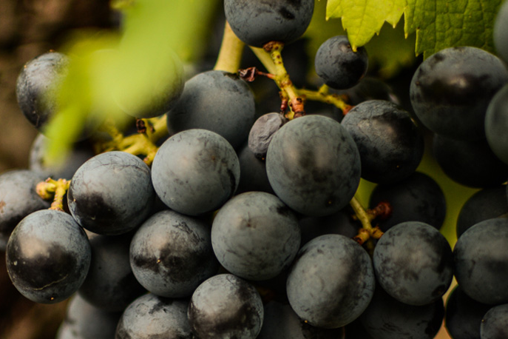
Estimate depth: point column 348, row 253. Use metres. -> ~0.089 m
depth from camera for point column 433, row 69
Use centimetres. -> ~8.6 cm
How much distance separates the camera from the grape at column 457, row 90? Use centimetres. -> ~8.4 cm
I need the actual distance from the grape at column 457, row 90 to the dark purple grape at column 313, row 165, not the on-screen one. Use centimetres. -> ~2.4 cm
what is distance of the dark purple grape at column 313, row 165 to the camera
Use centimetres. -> ~8.6 cm
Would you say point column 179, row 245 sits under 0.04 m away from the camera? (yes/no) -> no
